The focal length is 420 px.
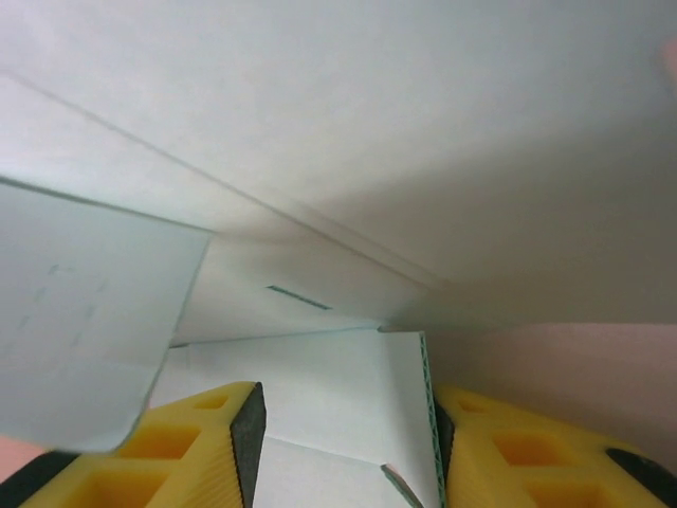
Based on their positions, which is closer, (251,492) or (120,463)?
(120,463)

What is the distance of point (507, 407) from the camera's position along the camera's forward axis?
77 mm

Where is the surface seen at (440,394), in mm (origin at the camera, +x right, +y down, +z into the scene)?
(21, 28, 84)

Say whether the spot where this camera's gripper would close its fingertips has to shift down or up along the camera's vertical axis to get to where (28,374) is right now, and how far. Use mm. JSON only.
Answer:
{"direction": "up", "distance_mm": 19}

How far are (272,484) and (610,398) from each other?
127 mm

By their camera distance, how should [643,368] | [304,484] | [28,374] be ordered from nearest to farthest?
[28,374]
[643,368]
[304,484]

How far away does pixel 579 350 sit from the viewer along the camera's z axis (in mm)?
81

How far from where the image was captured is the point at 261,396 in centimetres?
9.0

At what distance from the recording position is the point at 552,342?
3.30 inches

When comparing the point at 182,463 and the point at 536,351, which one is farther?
the point at 536,351

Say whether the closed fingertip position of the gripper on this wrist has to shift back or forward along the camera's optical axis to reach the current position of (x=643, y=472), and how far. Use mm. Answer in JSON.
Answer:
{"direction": "back", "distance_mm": 36}

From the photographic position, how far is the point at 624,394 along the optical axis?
75 millimetres

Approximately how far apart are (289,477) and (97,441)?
0.12 m

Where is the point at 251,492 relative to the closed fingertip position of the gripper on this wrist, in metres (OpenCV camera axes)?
(-0.019, 0.015, -0.010)

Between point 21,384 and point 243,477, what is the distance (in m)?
0.04

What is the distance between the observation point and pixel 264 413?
9.7cm

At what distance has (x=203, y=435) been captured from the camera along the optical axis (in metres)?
0.07

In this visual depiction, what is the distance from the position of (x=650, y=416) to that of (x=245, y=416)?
7.2 centimetres

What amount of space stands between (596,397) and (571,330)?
1.3cm

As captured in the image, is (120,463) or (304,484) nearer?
(120,463)

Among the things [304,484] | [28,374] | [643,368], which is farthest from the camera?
[304,484]

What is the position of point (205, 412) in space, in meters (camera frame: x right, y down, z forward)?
(-0.024, 0.029, 0.075)

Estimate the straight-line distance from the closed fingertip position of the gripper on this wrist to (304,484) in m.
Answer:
0.07

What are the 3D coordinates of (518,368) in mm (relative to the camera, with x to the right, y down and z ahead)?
(39, 25, 89)

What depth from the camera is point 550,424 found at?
0.07m

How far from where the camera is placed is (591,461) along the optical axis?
0.06m

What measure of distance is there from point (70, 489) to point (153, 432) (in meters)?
0.02
